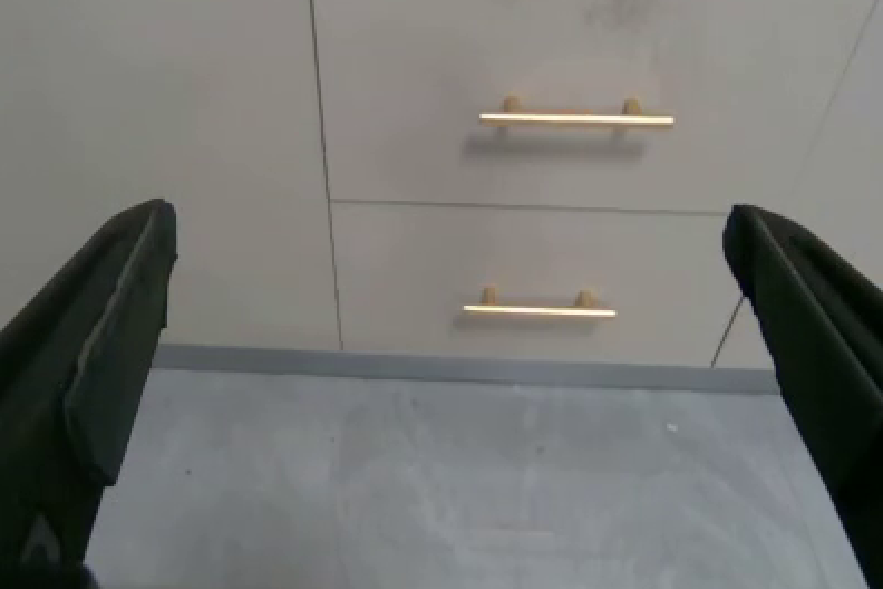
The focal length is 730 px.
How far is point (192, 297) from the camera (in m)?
0.760
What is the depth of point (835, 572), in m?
0.732
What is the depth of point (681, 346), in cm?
76.2
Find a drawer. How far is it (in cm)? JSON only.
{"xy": [447, 34], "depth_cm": 54.7}
